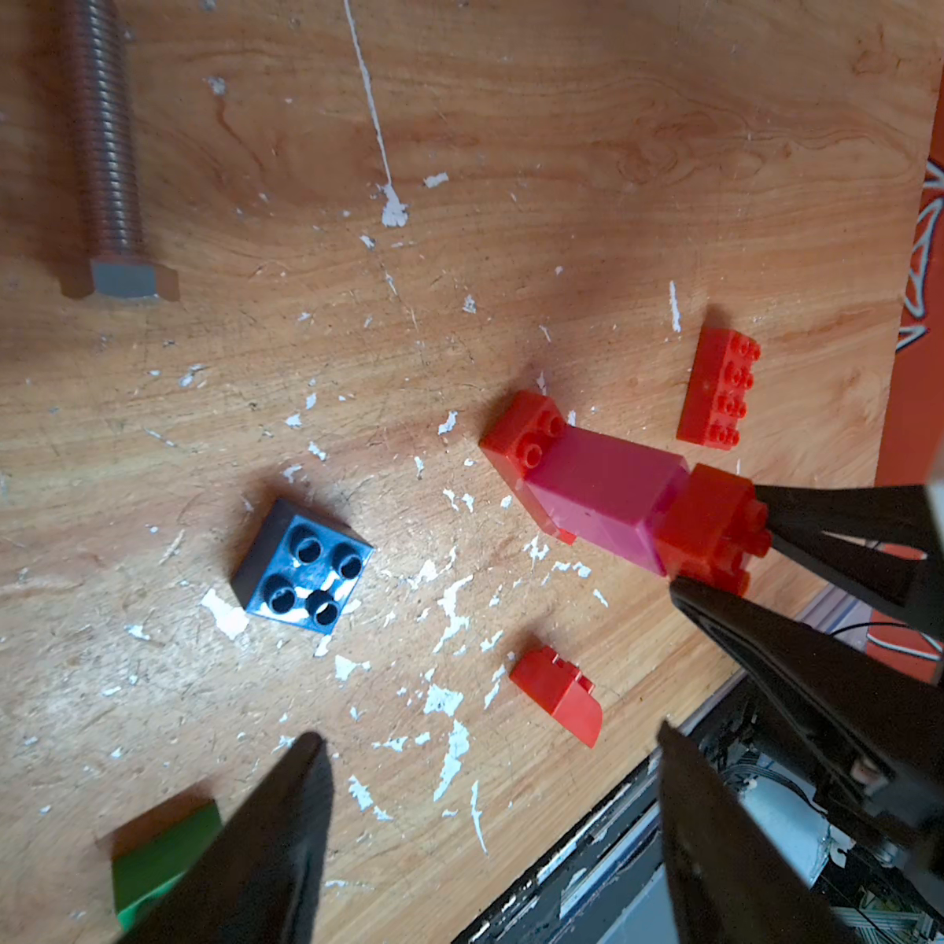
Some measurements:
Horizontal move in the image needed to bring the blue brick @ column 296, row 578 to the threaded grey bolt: left.
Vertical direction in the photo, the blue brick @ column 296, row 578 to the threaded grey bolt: up.
